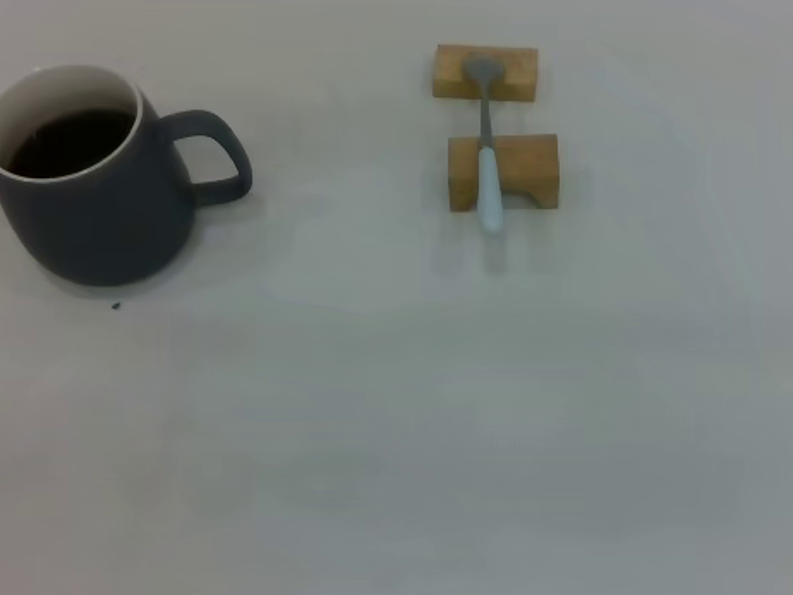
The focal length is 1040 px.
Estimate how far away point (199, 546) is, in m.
0.509
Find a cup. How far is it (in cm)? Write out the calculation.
Location: (90, 192)
Opposite edges: (19, 238), (157, 115)
Apparent size = √((157 - 19)² + (238 - 115)²) = 185 px
Actual size ≈ 9.6 cm
Distance from the camera = focal length · actual size / apparent size = 1040 · 9.6 / 185 = 54.0 cm
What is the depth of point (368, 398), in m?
0.547
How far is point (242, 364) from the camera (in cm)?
55.6
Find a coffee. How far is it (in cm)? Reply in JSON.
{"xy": [64, 139], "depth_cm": 55.4}
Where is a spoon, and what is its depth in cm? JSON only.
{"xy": [486, 150], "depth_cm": 58.1}
